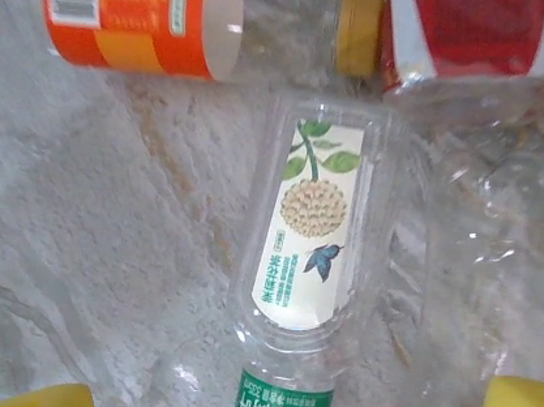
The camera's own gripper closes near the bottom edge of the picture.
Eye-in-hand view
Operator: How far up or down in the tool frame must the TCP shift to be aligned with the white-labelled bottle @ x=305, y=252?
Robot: down 21 mm
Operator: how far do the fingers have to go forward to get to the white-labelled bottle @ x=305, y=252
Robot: 95 mm
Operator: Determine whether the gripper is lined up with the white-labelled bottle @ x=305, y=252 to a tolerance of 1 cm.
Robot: no
